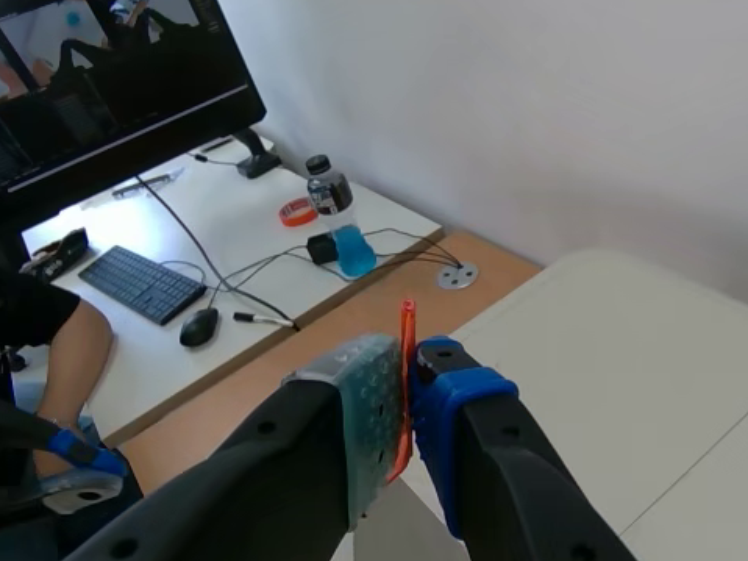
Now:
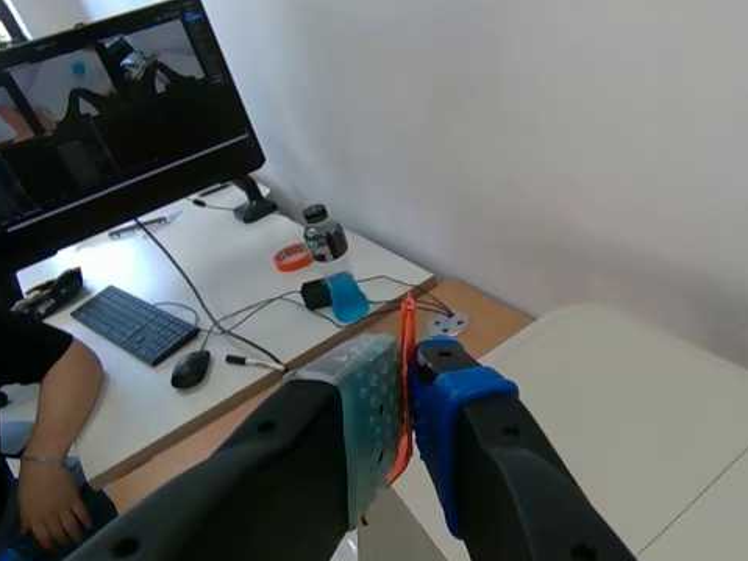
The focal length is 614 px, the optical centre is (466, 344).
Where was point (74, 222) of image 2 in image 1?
[75, 181]
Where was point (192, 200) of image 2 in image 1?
[194, 156]
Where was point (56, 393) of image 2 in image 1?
[66, 354]
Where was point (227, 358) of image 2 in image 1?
[235, 315]
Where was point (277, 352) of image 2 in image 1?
[285, 308]
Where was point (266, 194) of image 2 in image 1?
[269, 148]
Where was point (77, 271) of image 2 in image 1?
[82, 231]
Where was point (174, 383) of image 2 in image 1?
[182, 342]
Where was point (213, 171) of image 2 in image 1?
[213, 124]
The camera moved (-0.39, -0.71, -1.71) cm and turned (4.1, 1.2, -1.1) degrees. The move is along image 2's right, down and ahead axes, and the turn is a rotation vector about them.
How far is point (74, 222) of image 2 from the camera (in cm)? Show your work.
In image 1: (75, 181)
Lens distortion: small
Without the rotation = (75, 181) rotated by (-4.1, -1.2, 1.1) degrees = (66, 218)
Disparity in x = 66 − 74 = -8 px, too small to triangulate
Depth ≈ 128.0 cm
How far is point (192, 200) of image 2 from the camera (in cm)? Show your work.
In image 1: (194, 156)
Lens distortion: small
Without the rotation = (194, 156) rotated by (-4.1, -1.2, 1.1) degrees = (187, 196)
Disparity in x = 187 − 192 = -5 px, too small to triangulate
Depth ≈ 180.8 cm
